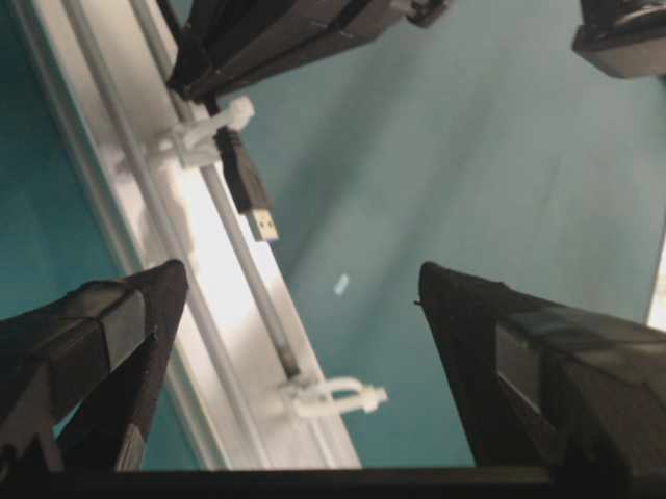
**Camera distance of pixel x=356, y=86? Report lengths in millimeters. Roughly is fine. Just the number.**
387

**what depth is pixel x=636, y=254 at
Report lengths in millimeters. Roughly is fine. Just the number.**
521

**From the camera, how far is the plug at x=245, y=182? Report lengths in millimeters. Roughly is fine. Just the number.**
254

**I'd like the distance from the camera to pixel x=558, y=256. Report lengths in millimeters. Roughly is fine. Just the number.**
462

**which of pixel x=126, y=345 and pixel x=278, y=143 does the camera see from farther away**
pixel x=278, y=143

**Pixel x=137, y=324 is how far from the camera? Report lengths in millimeters. Roughly is fine. Just the number.**
127

